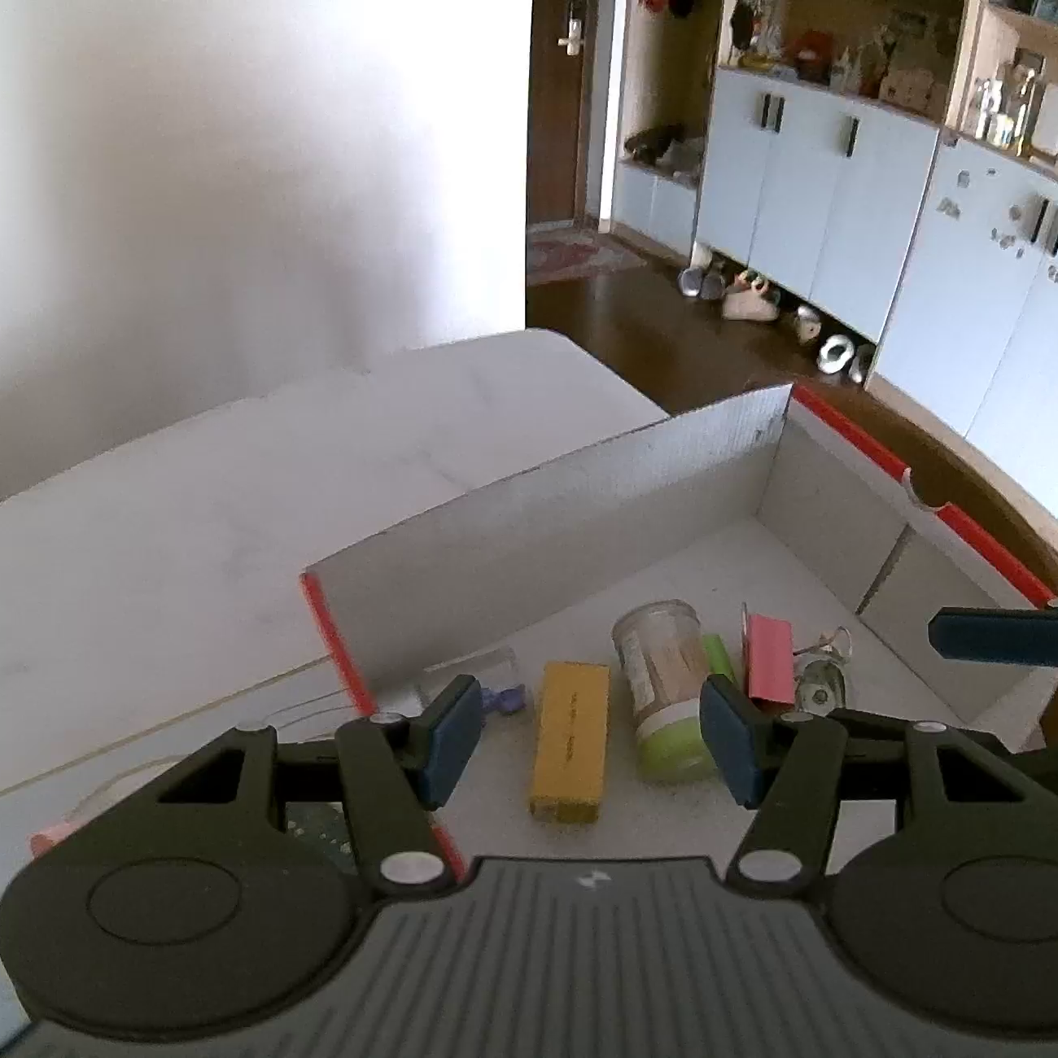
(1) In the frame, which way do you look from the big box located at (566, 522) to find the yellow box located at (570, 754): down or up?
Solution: down
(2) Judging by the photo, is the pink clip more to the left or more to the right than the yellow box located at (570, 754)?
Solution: right
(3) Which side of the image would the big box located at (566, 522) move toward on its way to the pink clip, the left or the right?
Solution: right
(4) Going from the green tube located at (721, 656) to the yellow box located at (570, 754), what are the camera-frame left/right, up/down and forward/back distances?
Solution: left 7.3 cm, down 3.4 cm and back 4.6 cm
